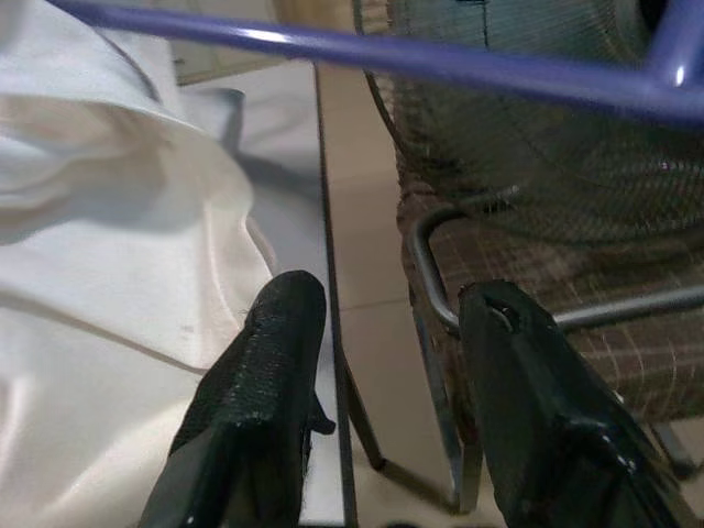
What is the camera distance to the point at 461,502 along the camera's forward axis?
70.5 centimetres

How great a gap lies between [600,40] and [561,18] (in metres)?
0.034

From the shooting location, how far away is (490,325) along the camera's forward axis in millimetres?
80

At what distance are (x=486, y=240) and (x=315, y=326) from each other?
0.570 metres

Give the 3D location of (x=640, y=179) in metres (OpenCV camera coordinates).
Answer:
(0.251, -0.074, 0.387)

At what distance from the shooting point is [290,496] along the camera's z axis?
6.5cm

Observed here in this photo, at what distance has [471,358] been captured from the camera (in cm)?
9.0

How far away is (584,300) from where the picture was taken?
52.5 cm

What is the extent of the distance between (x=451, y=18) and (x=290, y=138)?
6.43 inches

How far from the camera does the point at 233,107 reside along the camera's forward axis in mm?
336

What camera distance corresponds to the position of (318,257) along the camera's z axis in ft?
0.660

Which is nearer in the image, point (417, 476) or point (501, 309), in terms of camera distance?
point (501, 309)

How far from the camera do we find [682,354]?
467mm

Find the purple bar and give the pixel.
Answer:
[363, 53]

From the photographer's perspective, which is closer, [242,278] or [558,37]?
[242,278]

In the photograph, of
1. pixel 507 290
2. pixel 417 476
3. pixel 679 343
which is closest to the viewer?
pixel 507 290

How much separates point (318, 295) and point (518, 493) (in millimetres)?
49

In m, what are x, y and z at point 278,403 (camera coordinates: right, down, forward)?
(-0.010, 0.019, 0.060)
